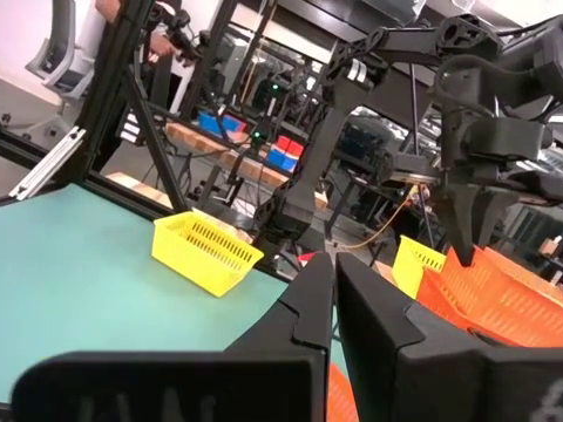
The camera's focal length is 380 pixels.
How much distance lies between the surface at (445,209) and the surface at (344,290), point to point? My estimate is 324 millimetres.
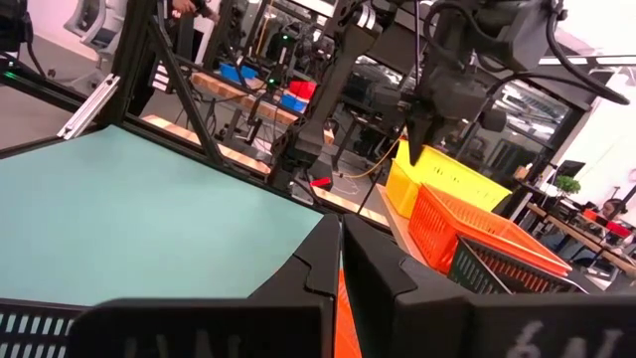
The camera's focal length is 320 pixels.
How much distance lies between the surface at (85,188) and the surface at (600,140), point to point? My estimate is 4672 millimetres.
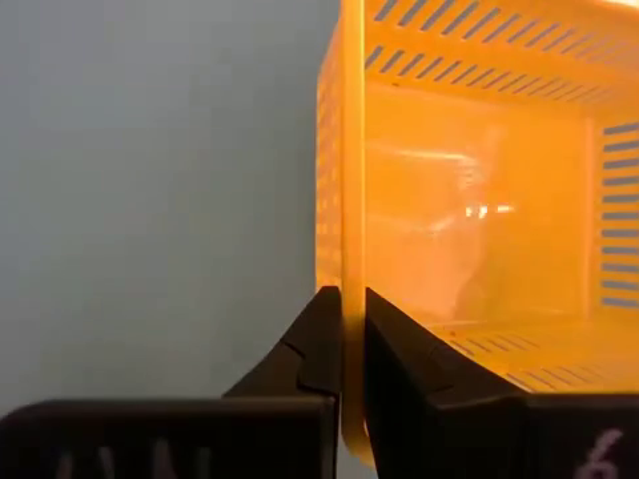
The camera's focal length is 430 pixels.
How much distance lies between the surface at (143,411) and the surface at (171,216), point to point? My estimate is 190 millimetres.
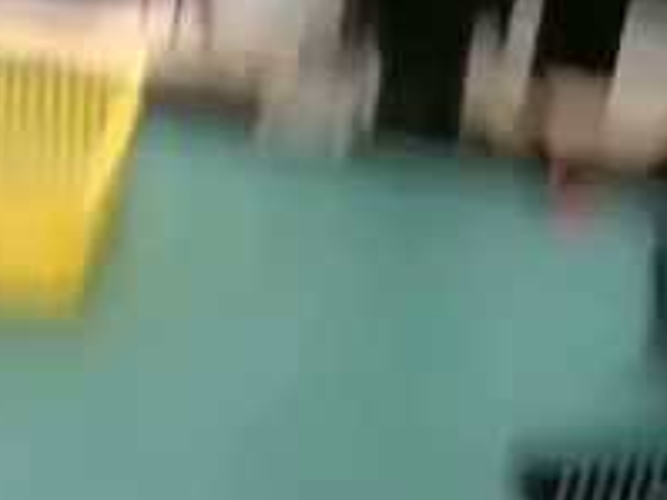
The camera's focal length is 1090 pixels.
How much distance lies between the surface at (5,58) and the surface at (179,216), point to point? My estimate is 107 millimetres.
